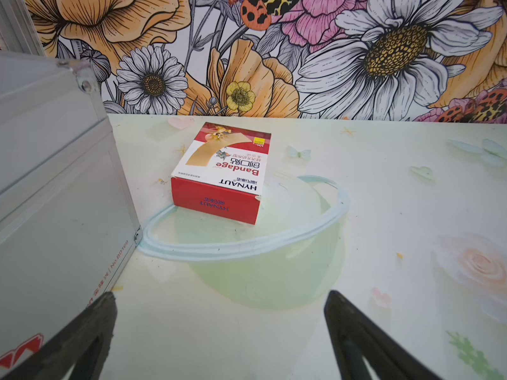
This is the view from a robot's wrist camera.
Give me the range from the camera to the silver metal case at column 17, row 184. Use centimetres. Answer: 9.9 cm
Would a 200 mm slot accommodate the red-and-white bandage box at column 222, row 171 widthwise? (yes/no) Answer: yes
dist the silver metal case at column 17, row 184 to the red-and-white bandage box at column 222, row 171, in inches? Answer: 6.9 in
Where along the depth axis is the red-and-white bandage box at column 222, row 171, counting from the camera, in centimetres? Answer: 24.5 cm
